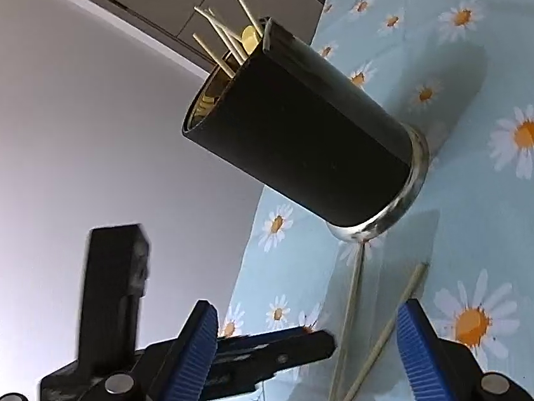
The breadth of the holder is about 100mm.
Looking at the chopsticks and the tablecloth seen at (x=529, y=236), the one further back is the chopsticks.
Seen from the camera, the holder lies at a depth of 257mm.
